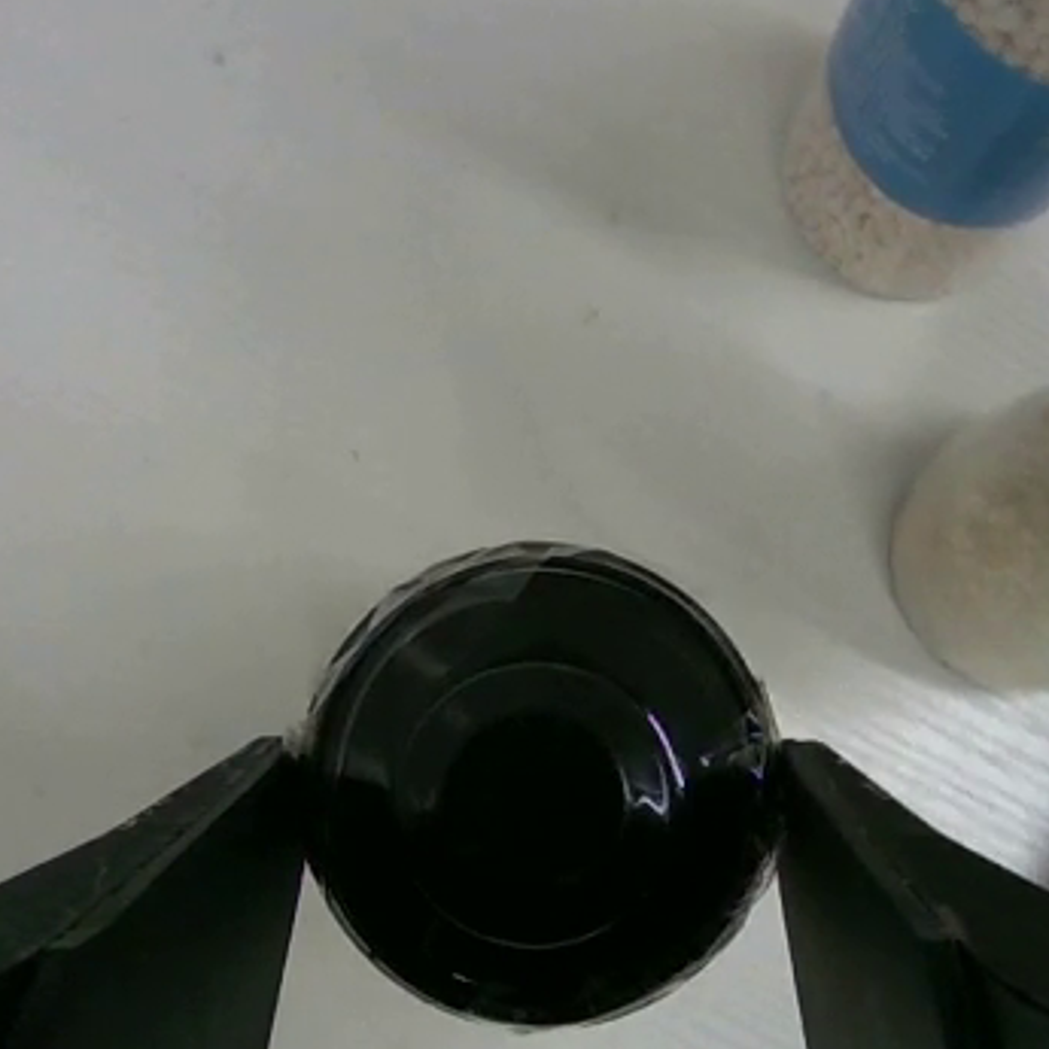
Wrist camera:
Input: Tell me the width of the glossy black cap @ 542,740 in the real world.
a. 0.106 m
b. 0.026 m
c. 0.053 m
Output: c. 0.053 m
Input: Which object lies further away from the lens, the blue label @ 968,141 or the glossy black cap @ 542,740?
a. the glossy black cap
b. the blue label
Output: b. the blue label
